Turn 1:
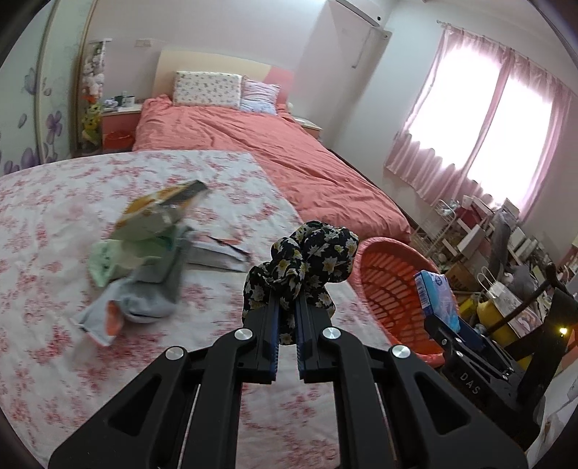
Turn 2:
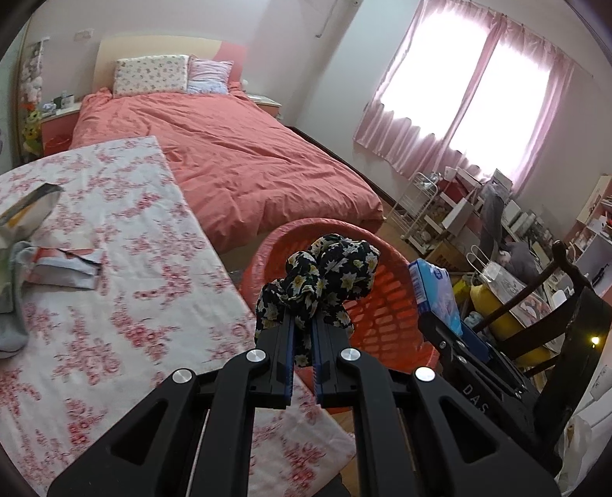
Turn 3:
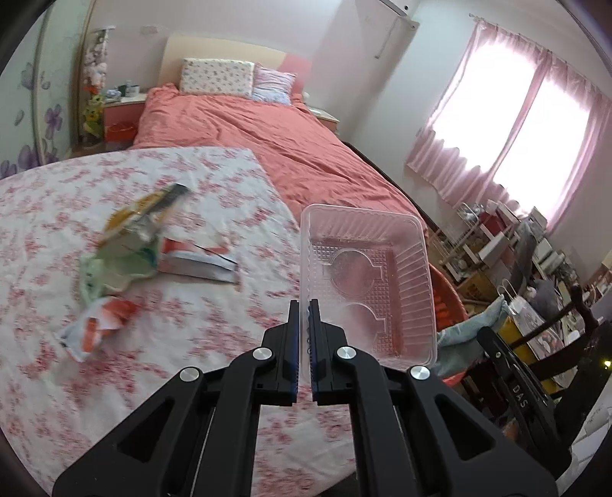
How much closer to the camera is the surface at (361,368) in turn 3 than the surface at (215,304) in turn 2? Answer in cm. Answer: 13.4
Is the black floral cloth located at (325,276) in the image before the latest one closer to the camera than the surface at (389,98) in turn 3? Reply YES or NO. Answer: YES
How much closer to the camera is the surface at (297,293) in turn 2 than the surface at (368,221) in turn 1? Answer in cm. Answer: 93.5
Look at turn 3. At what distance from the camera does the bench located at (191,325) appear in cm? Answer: 19.9
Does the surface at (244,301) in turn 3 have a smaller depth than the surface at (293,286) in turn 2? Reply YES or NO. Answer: NO
